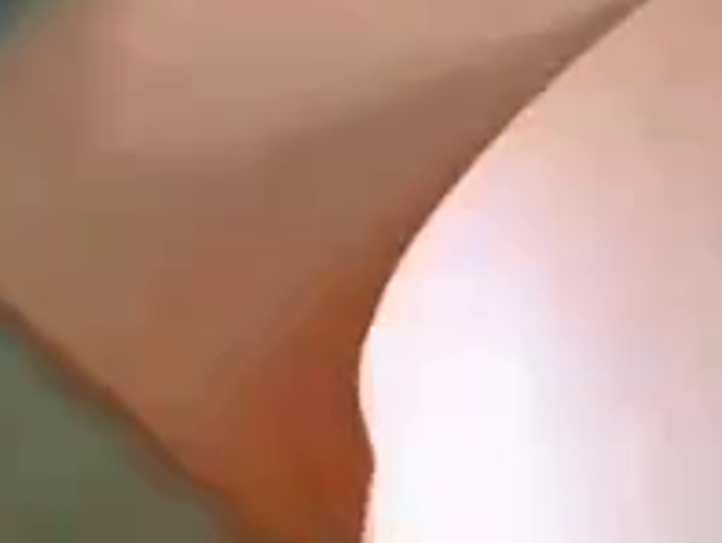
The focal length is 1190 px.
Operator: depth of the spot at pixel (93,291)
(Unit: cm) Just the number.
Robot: 14.4
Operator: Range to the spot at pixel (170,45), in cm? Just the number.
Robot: 15.1
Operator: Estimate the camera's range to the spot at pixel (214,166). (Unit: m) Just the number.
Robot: 0.152
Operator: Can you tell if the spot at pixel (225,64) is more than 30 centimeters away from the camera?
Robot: no
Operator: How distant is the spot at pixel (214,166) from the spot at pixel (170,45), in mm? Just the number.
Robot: 16
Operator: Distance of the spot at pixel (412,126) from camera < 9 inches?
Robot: yes
